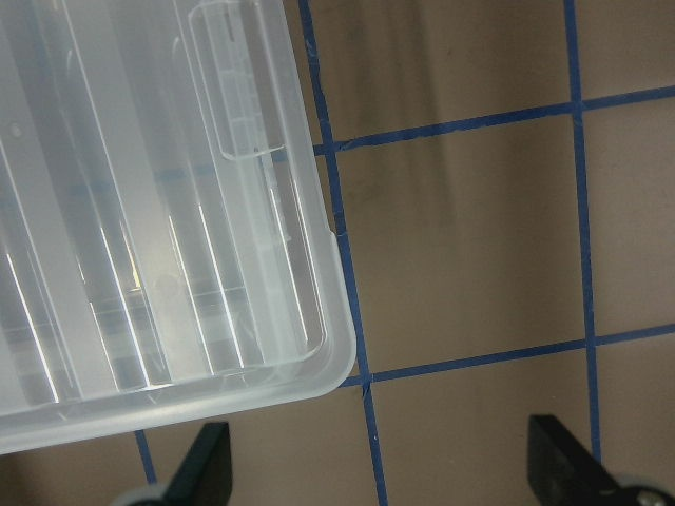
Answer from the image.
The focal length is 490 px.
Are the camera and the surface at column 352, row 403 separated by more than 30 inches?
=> no
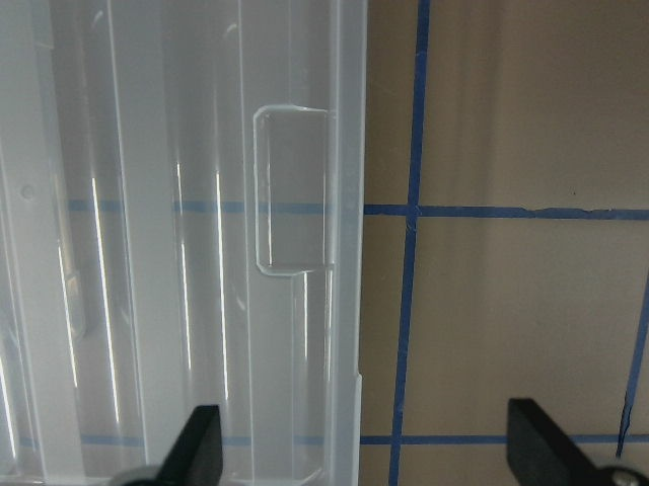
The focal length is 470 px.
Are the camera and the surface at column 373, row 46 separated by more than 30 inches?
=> no
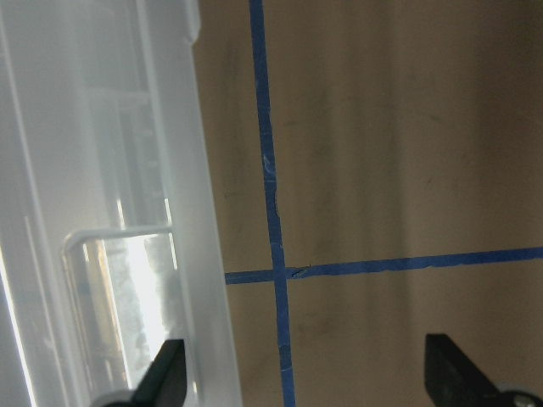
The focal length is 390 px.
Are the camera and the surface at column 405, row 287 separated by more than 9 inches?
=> yes
